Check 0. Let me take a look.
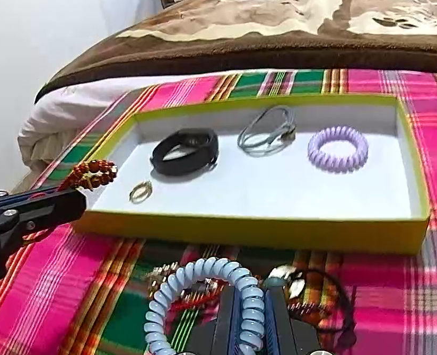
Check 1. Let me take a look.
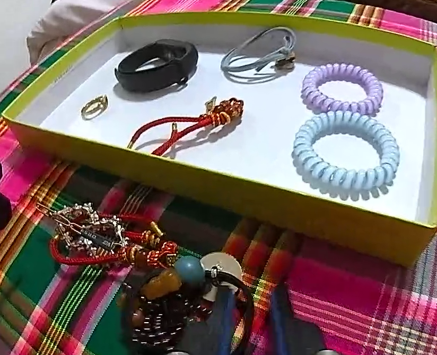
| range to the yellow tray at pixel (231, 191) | 134mm. |
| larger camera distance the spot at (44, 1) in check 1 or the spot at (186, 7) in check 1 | The spot at (44, 1) in check 1. |
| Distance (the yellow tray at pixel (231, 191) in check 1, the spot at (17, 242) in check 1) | 136mm. |
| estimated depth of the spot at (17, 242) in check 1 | 168mm. |
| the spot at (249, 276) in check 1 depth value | 130mm. |
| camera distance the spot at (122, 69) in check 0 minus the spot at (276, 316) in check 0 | 601mm. |
